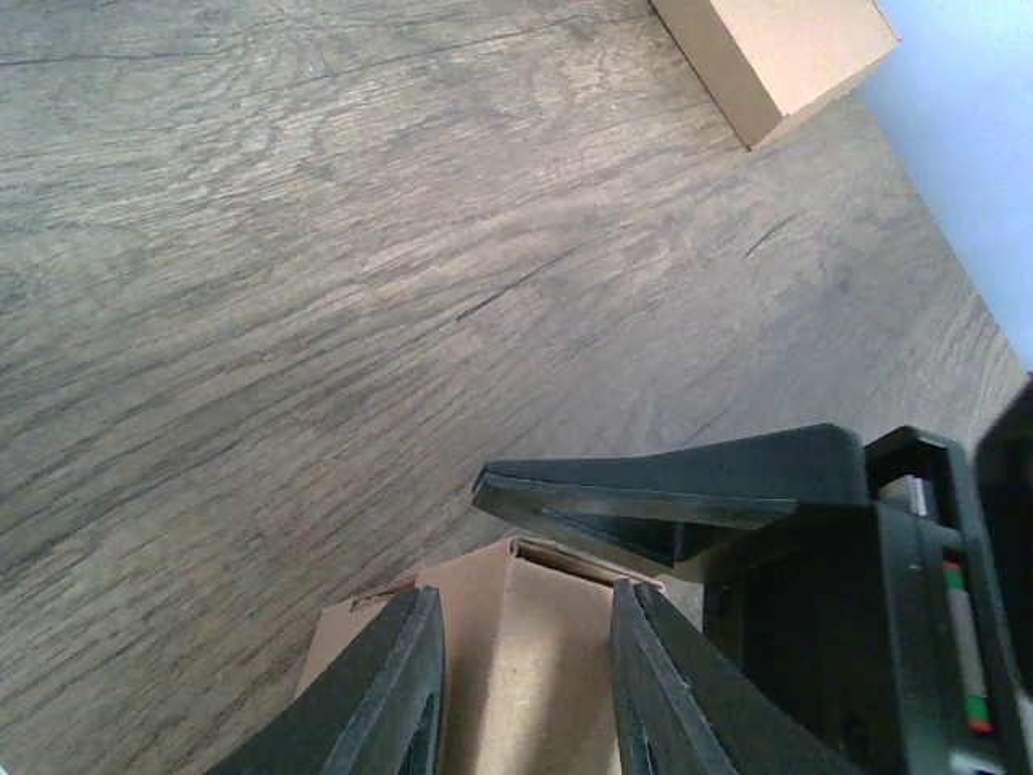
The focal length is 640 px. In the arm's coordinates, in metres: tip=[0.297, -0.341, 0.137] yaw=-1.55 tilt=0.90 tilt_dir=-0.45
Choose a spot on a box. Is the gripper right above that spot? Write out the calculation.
Box: at (525, 604)
Going straight down, the gripper lands at: (526, 623)
Gap right in the picture ≈ -0.001 m
Gap up in the picture ≈ 0.003 m
Picture right, in the arm's axes = (cos(yaw), sin(yaw)) = (cos(-1.55), sin(-1.55)) = (0.021, -1.000)
Picture up, in the arm's axes = (-sin(yaw), cos(yaw)) = (1.000, 0.021)
Move = gap right × picture right + gap up × picture up = -0.001 × (0.021, -1.000) + 0.003 × (1.000, 0.021) = (0.003, 0.001) m
Goal = tip + move = (0.297, -0.341) + (0.003, 0.001) = (0.300, -0.340) m
Length of the move = √(0.003² + 0.001²) = 0.003 m
Lined up (within 0.02 m)? 0.003 < 0.02, so yes
